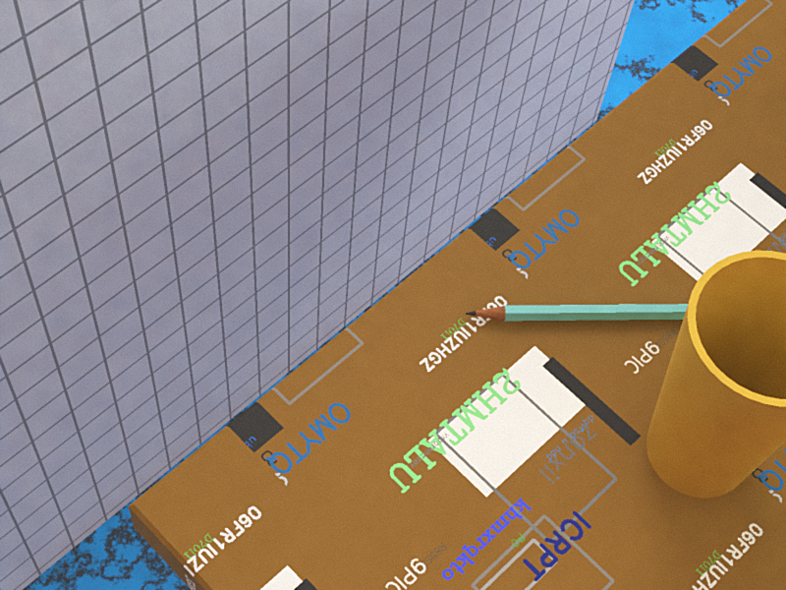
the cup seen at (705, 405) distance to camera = 53.0 cm.
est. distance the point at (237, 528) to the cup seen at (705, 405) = 19.9 cm.
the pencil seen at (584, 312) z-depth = 64.0 cm.
